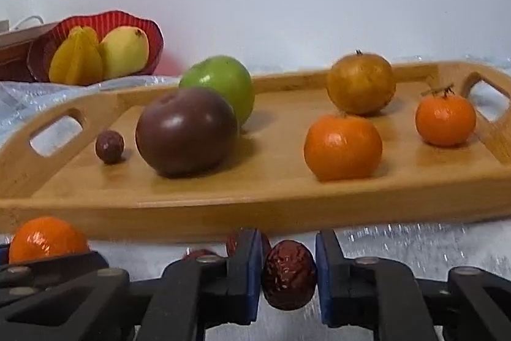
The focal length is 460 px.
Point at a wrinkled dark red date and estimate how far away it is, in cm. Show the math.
Pixel: (288, 279)
Endpoints: (282, 310), (297, 242)
Size in pixels = sqrt((297 - 282)**2 + (310 - 242)**2) = 70 px
Real size ~ 2.0 cm
Distance from the camera = focal length * real size / size in pixels = 460 * 2.0 / 70 = 13.1 cm
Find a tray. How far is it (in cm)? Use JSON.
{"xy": [510, 169], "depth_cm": 20.4}
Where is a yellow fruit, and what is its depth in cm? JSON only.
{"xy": [78, 64], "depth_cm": 57.6}
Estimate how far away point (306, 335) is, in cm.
16.3
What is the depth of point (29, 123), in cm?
32.2
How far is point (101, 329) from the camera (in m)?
0.070
